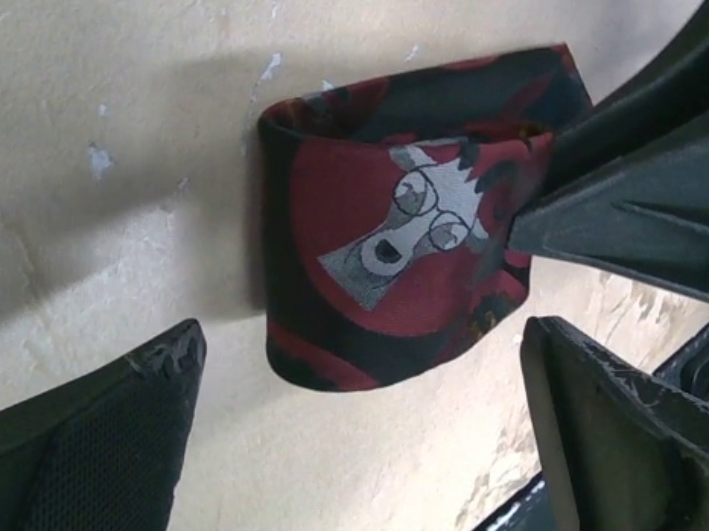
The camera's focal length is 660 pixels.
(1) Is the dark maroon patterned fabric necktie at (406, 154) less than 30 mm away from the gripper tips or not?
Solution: no
